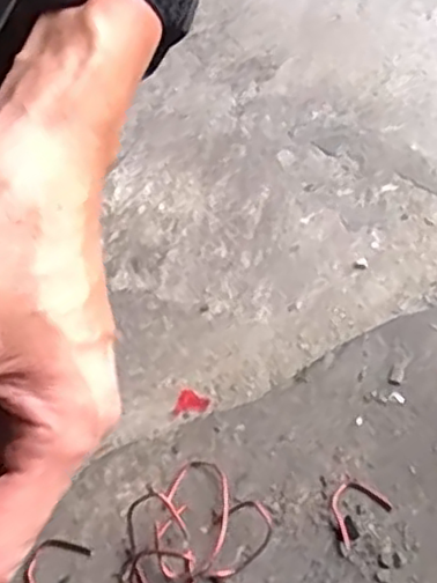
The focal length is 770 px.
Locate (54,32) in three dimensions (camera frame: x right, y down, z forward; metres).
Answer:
(-0.052, -0.083, 0.241)

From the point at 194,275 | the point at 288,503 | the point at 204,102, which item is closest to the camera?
the point at 288,503

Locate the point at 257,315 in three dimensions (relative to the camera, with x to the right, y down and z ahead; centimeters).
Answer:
(2.0, 1.2, 40.1)

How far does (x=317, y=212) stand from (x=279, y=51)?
0.478 feet

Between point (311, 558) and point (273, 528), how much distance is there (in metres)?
0.017

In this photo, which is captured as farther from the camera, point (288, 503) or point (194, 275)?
point (194, 275)

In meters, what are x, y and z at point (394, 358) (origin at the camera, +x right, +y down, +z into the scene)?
(0.073, 0.027, 0.320)

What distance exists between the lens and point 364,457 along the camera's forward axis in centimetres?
29.8

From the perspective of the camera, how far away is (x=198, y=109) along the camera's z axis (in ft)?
1.625

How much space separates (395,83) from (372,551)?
0.316 m

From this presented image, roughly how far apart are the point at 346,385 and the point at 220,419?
0.053m

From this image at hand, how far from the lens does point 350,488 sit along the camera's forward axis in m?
0.292

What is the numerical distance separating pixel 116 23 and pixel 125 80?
0.018 m

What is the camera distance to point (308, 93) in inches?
19.36

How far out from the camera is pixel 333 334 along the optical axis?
0.389 meters

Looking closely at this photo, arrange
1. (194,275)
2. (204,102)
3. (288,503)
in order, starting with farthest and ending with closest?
(204,102)
(194,275)
(288,503)

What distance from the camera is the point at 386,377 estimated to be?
12.42 inches

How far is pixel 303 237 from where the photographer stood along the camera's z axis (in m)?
0.426

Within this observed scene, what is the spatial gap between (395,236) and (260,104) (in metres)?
0.134

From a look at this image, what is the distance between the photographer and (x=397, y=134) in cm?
45.9

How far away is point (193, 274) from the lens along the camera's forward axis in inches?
16.55
